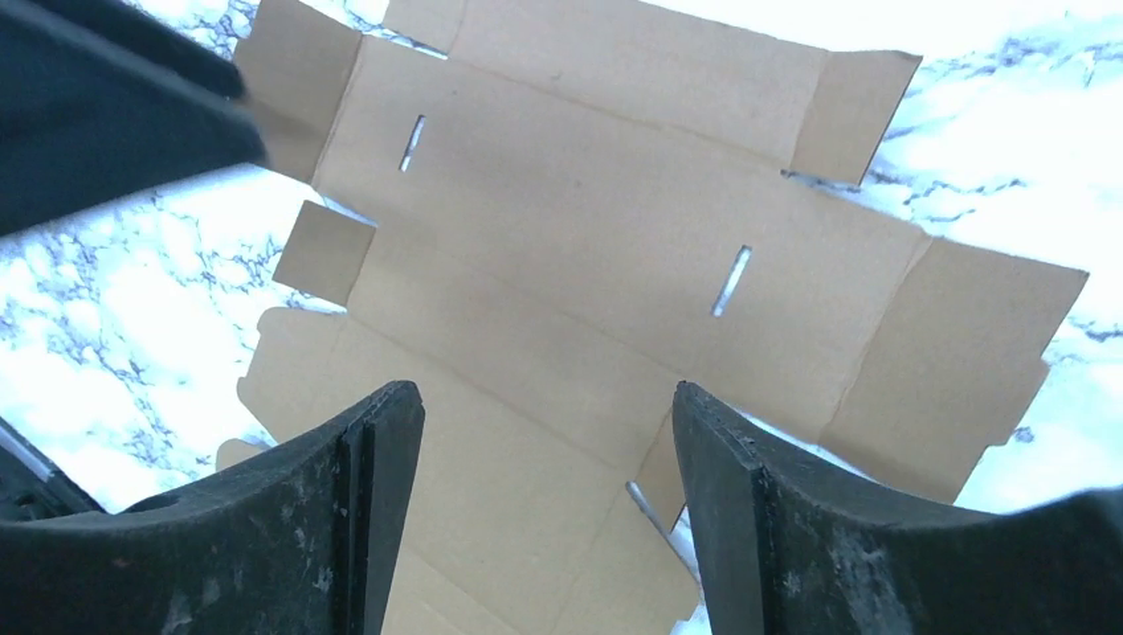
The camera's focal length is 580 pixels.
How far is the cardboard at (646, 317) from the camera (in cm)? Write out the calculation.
Physical span: about 37.1 cm
Endpoints: (262, 317), (1062, 317)
Span in the image = 1062 - 262 = 800 px
Depth = focal length * physical span / span in the image = 580 * 37.1 / 800 = 26.9 cm
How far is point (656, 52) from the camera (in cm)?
24.7
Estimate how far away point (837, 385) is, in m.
0.216
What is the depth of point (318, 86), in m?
0.322
